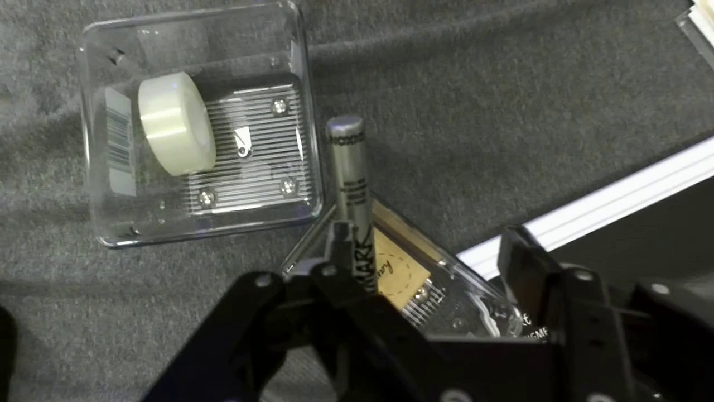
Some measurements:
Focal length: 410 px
Along the viewing direction, how far away is pixel (530, 133)? Give it in centimetres.
25.9 cm

Looking at this photo, what's the depth of pixel (623, 248)? Give it in centimetres.
24.3 cm

Tell me the distance from the camera to pixel (21, 175). Give it in centimetres.
25.5 cm

What distance is pixel (455, 257) from the camera at? Give it in centimetres.
24.8 cm

